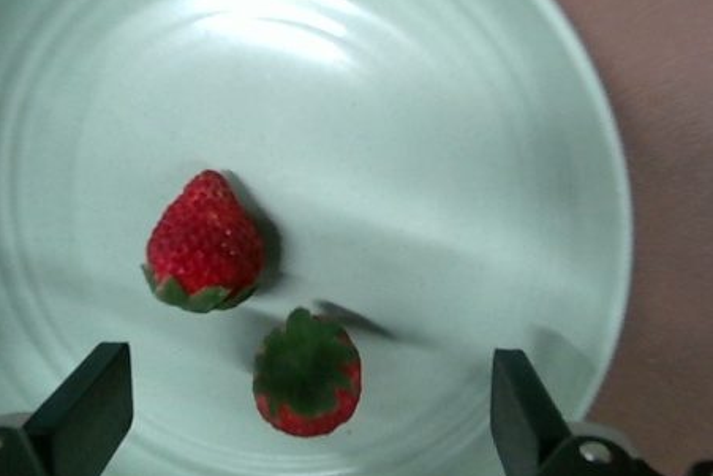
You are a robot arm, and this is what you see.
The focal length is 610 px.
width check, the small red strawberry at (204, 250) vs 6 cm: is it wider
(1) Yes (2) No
2
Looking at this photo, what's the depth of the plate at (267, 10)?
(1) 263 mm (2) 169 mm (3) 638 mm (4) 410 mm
2
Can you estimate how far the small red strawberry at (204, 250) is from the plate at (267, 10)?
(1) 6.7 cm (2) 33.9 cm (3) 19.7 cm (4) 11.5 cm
1
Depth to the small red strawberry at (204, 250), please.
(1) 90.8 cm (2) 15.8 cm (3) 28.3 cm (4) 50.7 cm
2
